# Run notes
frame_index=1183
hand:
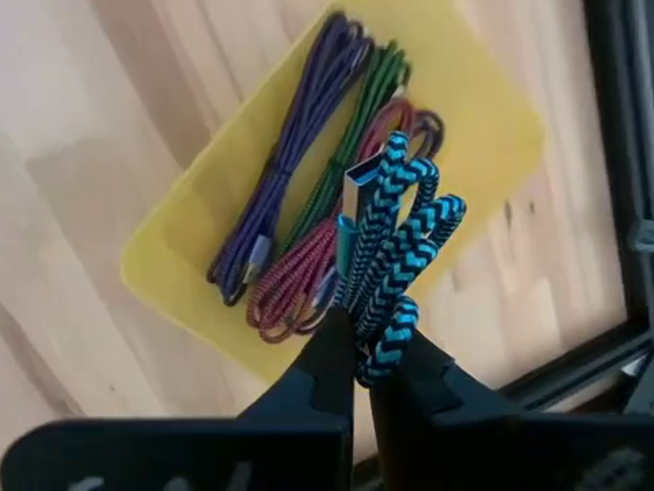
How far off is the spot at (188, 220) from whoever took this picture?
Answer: 24.6cm
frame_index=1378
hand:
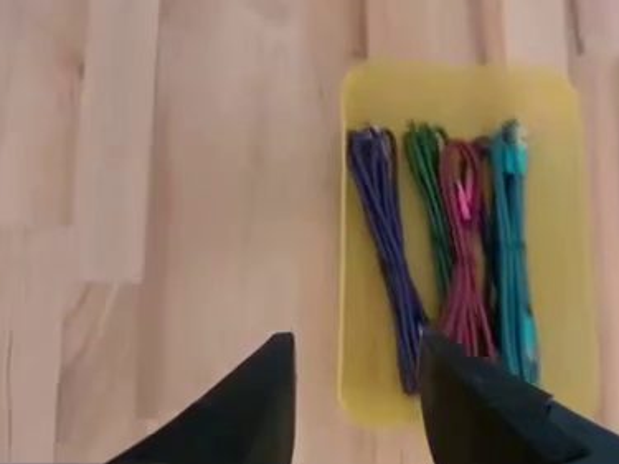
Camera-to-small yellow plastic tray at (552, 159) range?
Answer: 34.6cm
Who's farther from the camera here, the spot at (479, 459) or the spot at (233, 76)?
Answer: The spot at (233, 76)
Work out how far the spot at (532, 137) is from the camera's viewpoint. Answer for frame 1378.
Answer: 34.9cm
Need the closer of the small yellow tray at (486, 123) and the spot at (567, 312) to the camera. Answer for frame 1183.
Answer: The small yellow tray at (486, 123)
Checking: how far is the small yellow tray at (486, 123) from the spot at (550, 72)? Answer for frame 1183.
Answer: 5.7cm
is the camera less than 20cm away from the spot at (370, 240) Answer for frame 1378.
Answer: No
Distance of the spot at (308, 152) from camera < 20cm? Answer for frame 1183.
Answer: No
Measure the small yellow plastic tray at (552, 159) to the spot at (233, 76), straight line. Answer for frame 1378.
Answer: 21.2cm
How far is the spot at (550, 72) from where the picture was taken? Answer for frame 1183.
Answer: 29.2cm
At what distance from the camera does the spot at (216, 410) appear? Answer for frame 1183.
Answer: 27.6cm
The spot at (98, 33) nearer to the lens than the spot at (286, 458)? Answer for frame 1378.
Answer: No
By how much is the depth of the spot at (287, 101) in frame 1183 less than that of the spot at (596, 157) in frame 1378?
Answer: 10.2cm
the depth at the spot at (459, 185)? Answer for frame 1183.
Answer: 28.7cm
